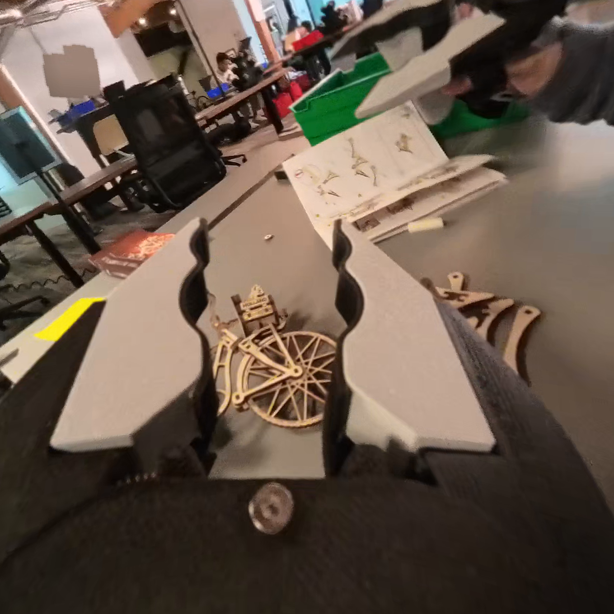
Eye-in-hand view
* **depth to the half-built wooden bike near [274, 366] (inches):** 9.1
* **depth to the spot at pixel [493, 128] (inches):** 16.6
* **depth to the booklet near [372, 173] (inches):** 15.6
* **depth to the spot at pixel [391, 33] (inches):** 10.7
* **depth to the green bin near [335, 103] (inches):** 17.8
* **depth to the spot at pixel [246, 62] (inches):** 118.8
